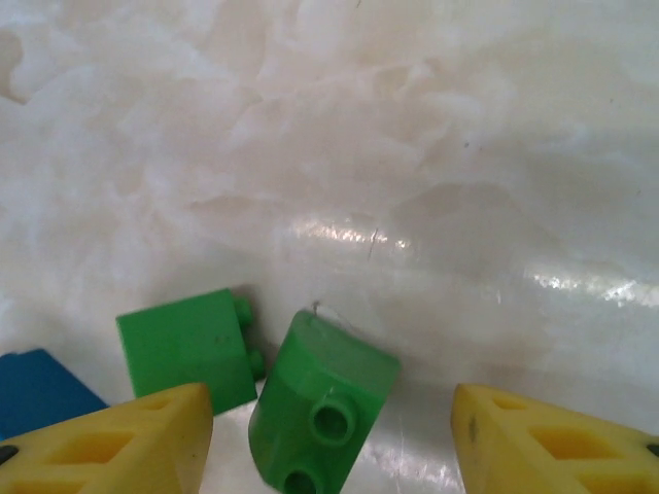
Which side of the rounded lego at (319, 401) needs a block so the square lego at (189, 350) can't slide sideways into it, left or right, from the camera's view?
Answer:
left
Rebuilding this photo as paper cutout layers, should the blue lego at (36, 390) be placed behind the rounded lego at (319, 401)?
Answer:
yes
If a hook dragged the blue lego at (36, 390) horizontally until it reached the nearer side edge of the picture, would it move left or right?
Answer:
left
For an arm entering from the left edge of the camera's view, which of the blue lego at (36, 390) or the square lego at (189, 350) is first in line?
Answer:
the blue lego
